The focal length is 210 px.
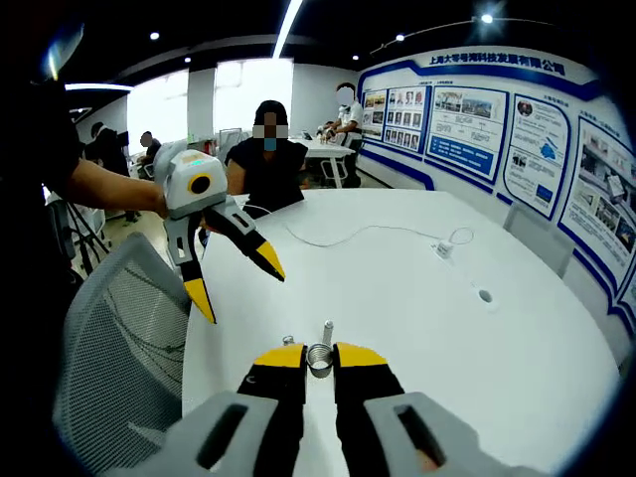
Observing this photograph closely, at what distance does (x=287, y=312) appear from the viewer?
331 millimetres

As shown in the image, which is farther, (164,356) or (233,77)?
(233,77)

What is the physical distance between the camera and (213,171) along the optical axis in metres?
0.192

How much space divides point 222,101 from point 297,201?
14.228 feet

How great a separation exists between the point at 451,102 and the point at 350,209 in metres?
2.459

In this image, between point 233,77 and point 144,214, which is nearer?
point 144,214

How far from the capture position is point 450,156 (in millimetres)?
2079

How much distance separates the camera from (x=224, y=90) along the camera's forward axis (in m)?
3.158

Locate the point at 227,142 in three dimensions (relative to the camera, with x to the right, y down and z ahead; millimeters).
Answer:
(-1689, -1835, 3138)

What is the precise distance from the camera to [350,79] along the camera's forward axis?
3.697m

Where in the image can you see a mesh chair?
(119,338)

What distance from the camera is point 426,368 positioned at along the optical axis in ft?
0.798

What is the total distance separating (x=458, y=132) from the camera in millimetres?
1834

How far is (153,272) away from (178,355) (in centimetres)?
14.7

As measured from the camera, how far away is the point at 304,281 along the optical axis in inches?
15.57

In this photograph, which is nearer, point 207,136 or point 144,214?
point 144,214

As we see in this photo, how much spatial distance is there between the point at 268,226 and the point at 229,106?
4418 millimetres

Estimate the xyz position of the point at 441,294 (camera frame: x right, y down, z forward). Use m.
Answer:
(0.249, 0.102, 0.376)
